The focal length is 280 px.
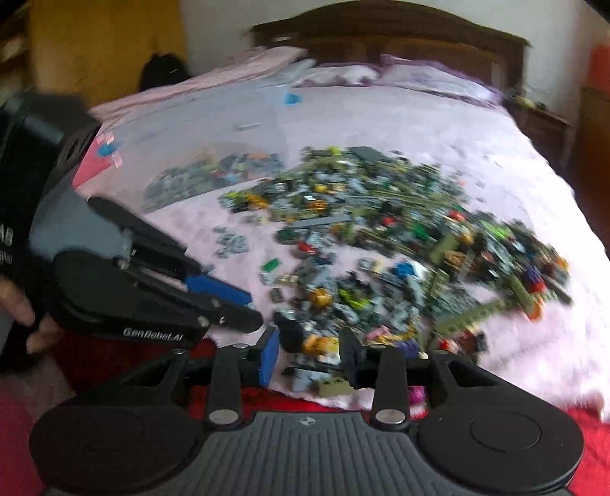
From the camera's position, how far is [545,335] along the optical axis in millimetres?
172

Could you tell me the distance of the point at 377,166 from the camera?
38.7 cm

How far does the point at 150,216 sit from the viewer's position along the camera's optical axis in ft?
1.183

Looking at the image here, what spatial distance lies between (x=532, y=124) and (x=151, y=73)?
299.4 centimetres

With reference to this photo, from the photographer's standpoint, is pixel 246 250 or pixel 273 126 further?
pixel 273 126

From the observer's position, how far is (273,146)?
0.391 metres

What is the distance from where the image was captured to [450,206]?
32.2 cm

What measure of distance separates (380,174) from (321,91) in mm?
1065

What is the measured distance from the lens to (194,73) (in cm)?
226.8

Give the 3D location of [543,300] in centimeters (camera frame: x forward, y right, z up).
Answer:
(19.7, 22.0, -3.2)

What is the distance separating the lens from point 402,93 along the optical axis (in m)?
1.124

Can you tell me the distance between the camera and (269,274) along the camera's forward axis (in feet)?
0.843

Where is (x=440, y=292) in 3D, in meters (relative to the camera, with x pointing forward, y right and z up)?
(0.219, 0.111, -0.022)

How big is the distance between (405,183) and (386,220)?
0.109 m

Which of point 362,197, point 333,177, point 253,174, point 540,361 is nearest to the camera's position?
point 540,361

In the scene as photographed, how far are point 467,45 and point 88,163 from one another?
2.042 meters

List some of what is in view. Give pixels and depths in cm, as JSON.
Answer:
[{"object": "minifigure", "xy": [322, 343], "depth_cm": 18.9}, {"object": "headboard", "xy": [389, 42], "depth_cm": 139.2}]

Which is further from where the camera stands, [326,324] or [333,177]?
[333,177]
